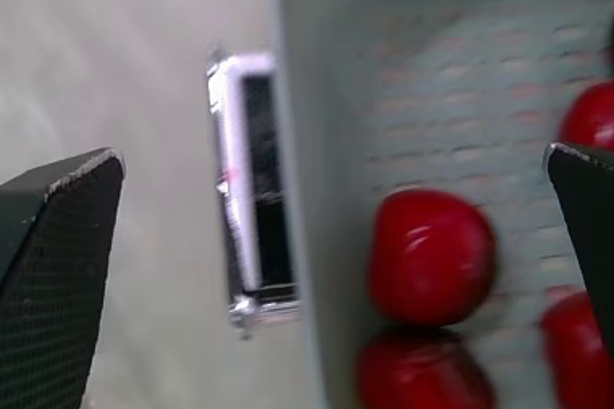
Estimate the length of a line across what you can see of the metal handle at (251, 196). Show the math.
Actual span: about 4.7 cm
Endpoints: (238, 55), (264, 322)
Span in pixels = sqrt((264 - 238)^2 + (322 - 55)^2) = 268 px
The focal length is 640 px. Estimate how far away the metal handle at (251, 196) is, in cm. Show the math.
Distance from the camera = focal length * actual span / span in pixels = 640 * 4.7 / 268 = 11.2 cm
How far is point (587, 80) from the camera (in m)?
0.170
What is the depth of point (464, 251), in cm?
15.3
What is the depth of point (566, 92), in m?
0.169
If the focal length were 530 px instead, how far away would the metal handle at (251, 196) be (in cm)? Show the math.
Distance from the camera = focal length * actual span / span in pixels = 530 * 4.7 / 268 = 9.3 cm
